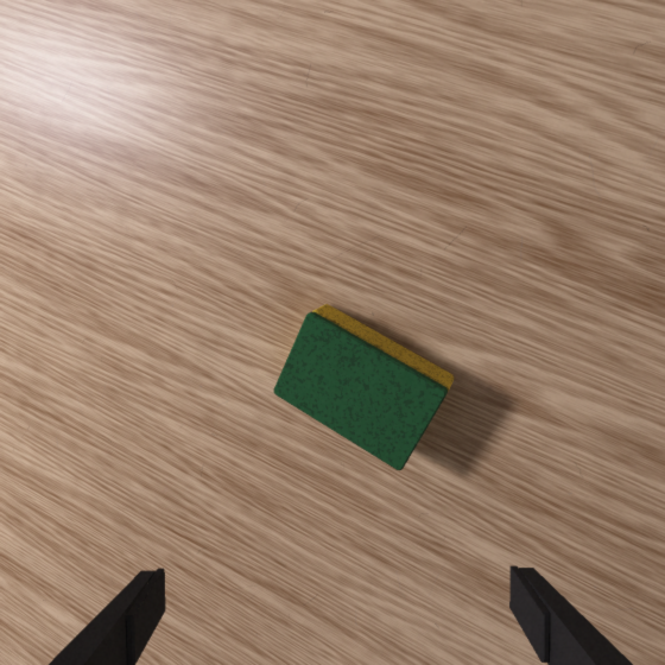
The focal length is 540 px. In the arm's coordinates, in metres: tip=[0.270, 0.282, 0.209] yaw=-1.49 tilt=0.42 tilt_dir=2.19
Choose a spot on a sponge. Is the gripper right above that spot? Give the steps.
Sponge: pixel (362, 385)
Where the gripper would land: (472, 330)
Offset right in the image ≈ -0.057 m
Offset up in the image ≈ -0.030 m
Image right, in the arm's axes = (cos(yaw), sin(yaw)) = (cos(-1.49), sin(-1.49)) = (0.081, -0.997)
Image up, in the arm's axes = (-sin(yaw), cos(yaw)) = (0.997, 0.081)
Move = offset right × image right + offset up × image up = -0.057 × (0.081, -0.997) + (-0.030) × (0.997, 0.081) = (-0.035, 0.054) m
New position = tip + move = (0.270, 0.282) + (-0.035, 0.054) = (0.235, 0.336) m
Distance to move = √((-0.035)² + 0.054²) = 0.064 m
Lined up (within 0.02 m)? 0.064 ≥ 0.02, so no
